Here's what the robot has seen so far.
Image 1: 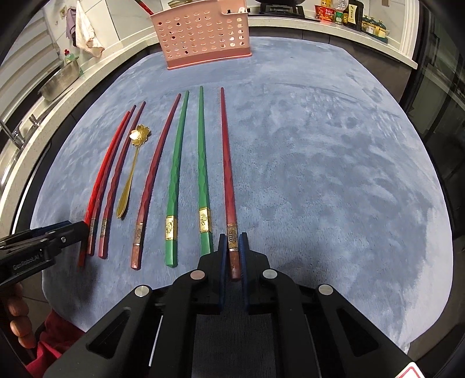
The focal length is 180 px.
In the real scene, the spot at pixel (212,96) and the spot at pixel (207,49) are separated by 6.6 inches, point to point.
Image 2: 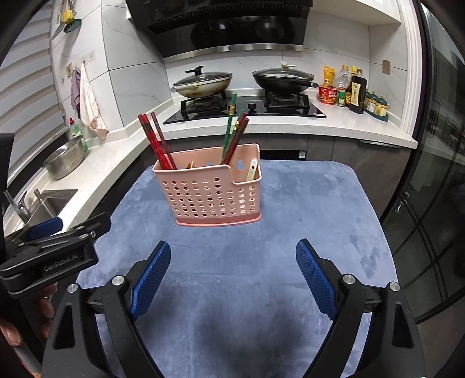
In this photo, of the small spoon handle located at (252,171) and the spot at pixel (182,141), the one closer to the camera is the small spoon handle located at (252,171).
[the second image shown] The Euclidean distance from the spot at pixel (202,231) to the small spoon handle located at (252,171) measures 6.3 inches.
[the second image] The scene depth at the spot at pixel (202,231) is 14.5 inches.
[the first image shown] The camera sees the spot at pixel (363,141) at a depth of 6.2 inches.
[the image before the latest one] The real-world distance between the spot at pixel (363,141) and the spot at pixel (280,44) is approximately 14.5 inches.
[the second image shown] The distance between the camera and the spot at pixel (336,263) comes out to 10.9 inches.
